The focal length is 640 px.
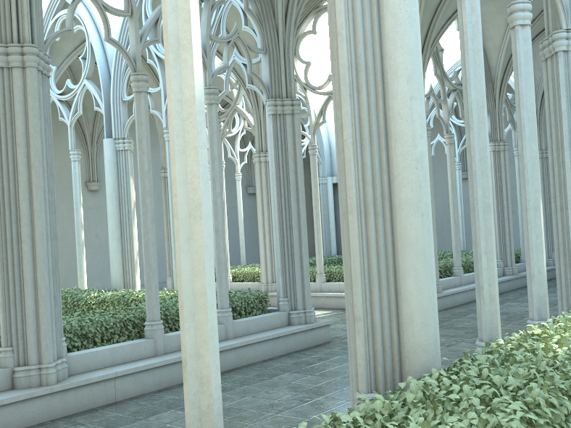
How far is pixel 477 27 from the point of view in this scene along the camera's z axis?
5.54 m

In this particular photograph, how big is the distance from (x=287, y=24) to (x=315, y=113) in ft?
48.6

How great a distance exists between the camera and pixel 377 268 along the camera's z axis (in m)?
4.03

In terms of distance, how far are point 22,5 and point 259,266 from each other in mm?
14542

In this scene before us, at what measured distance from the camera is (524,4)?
651 centimetres

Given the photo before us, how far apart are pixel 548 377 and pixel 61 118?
13655 millimetres

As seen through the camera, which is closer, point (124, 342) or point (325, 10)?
point (124, 342)

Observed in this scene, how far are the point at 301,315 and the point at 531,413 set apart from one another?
737 cm

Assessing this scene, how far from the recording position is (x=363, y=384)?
3979 millimetres

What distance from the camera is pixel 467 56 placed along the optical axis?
5.53 m

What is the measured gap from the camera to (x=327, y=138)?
1049 inches

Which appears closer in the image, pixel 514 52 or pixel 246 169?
pixel 514 52

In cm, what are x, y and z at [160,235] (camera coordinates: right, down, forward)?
(-475, 83, 2458)

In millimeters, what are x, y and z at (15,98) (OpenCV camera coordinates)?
(-2921, -1246, 7069)

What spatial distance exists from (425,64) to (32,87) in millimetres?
9406

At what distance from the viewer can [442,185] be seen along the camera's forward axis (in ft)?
90.7

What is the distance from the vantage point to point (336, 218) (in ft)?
86.3

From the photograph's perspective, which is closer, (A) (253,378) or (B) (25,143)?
(B) (25,143)

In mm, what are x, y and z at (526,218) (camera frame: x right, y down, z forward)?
(2472, 45, 6528)

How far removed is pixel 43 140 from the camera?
23.8ft

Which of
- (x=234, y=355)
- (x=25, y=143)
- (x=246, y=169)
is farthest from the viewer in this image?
(x=246, y=169)

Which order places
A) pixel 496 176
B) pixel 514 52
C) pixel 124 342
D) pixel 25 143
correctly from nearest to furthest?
pixel 514 52, pixel 25 143, pixel 124 342, pixel 496 176

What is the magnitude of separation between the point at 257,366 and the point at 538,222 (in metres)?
4.42
